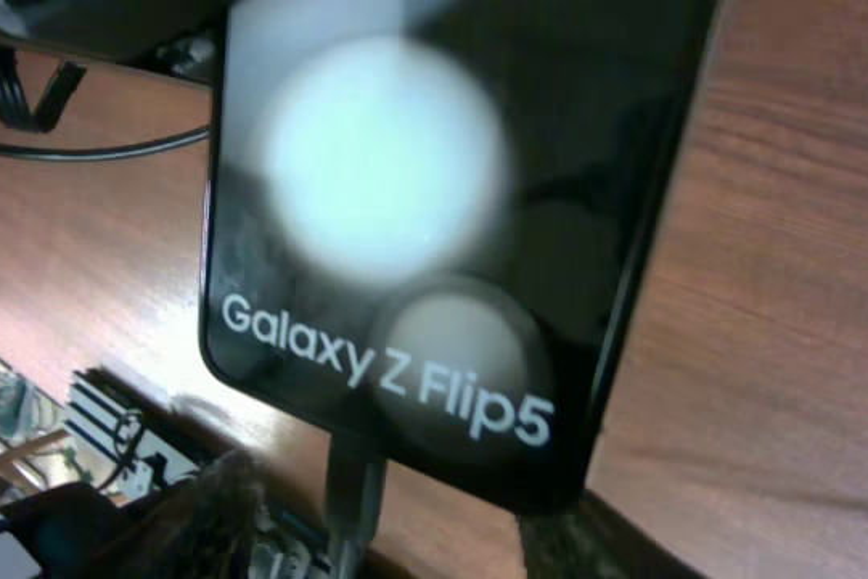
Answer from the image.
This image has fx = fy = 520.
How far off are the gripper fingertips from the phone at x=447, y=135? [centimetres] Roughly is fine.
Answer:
6
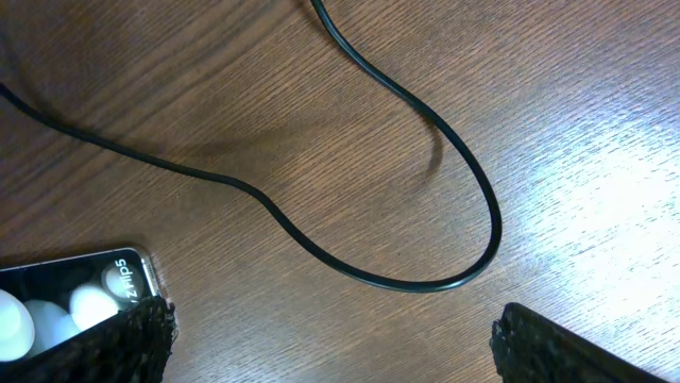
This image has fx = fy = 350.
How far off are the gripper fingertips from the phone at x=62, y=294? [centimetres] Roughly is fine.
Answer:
22
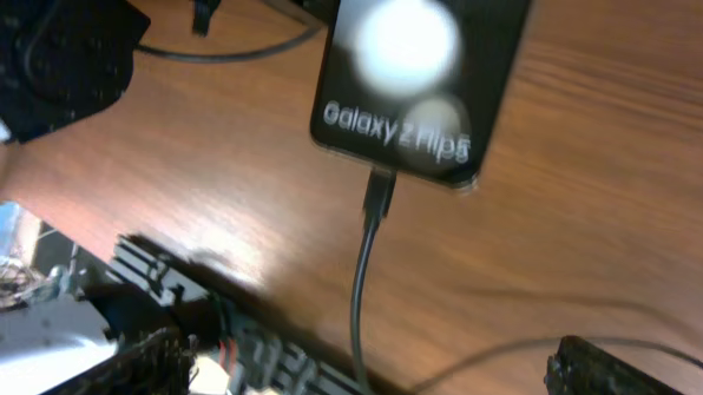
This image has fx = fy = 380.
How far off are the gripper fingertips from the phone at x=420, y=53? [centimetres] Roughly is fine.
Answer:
10
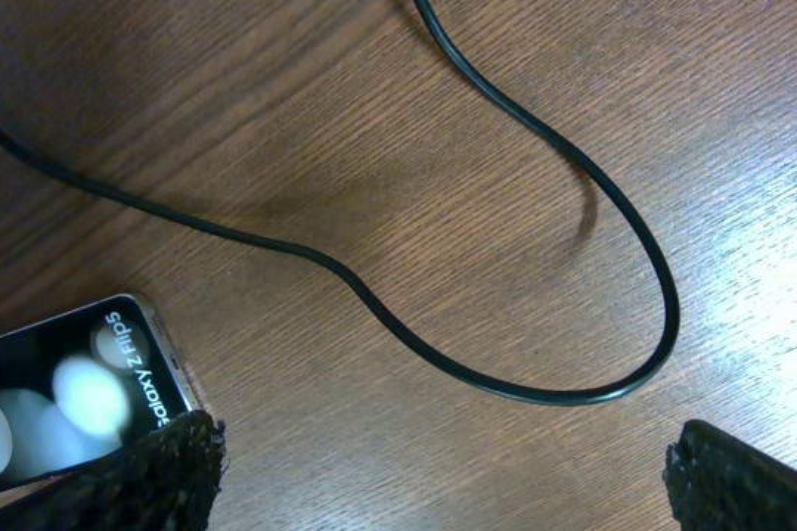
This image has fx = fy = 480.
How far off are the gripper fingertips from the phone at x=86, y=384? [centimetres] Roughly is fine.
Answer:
20
